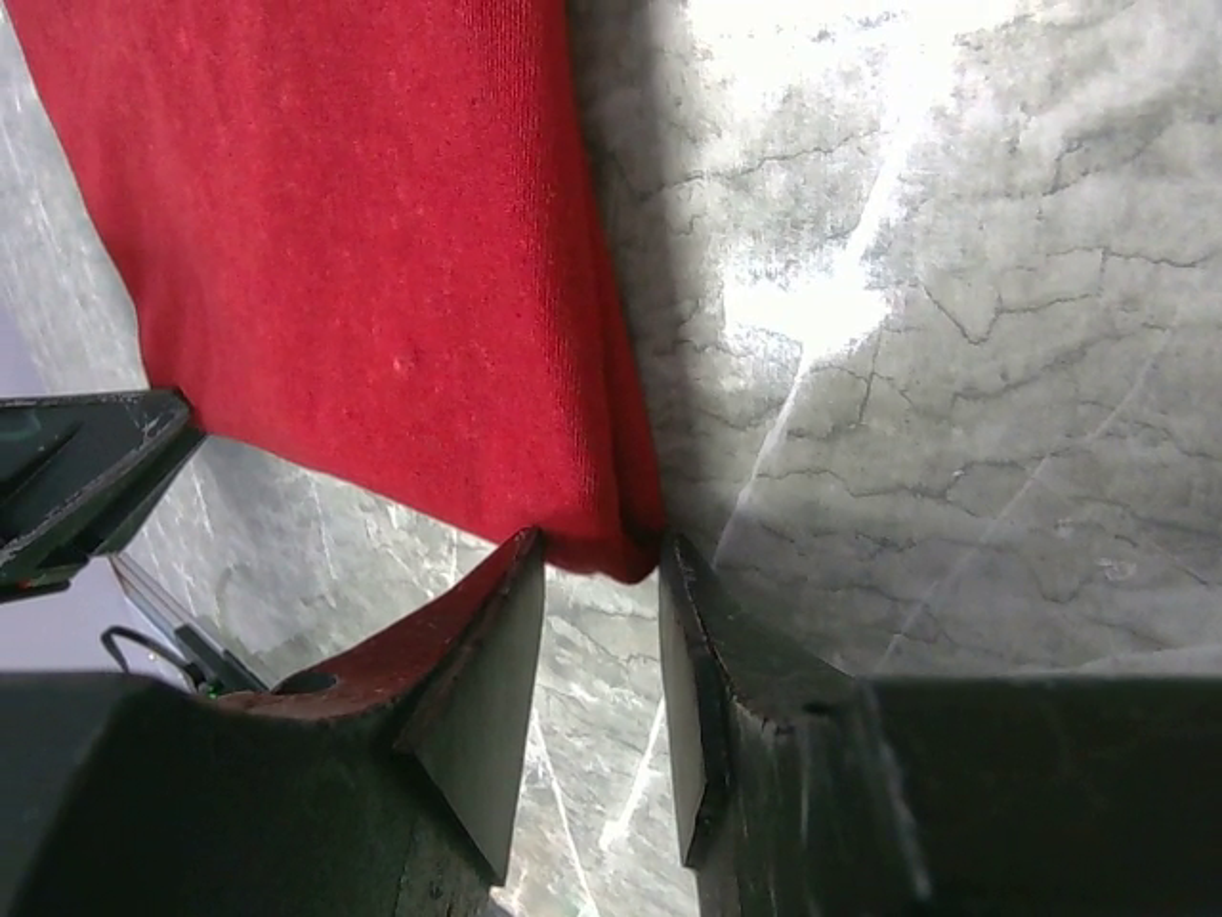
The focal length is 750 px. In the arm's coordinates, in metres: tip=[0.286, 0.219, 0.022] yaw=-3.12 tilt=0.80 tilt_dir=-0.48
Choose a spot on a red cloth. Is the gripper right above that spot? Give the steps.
Red cloth: pixel (337, 190)
Going straight down, the gripper lands at: (599, 547)
Error right in the picture ≈ -0.074 m
Error up in the picture ≈ 0.060 m
Picture right, in the arm's axes = (cos(yaw), sin(yaw)) = (cos(-3.12), sin(-3.12)) = (-1.000, -0.022)
Picture up, in the arm's axes = (-sin(yaw), cos(yaw)) = (0.022, -1.000)
Move = error right × picture right + error up × picture up = -0.074 × (-1.000, -0.022) + 0.060 × (0.022, -1.000) = (0.075, -0.058) m
New position = tip + move = (0.286, 0.219) + (0.075, -0.058) = (0.361, 0.161) m
Length of the move = √(0.075² + (-0.058)²) = 0.095 m
Lined up (within 0.02 m)? 0.095 ≥ 0.02, so no
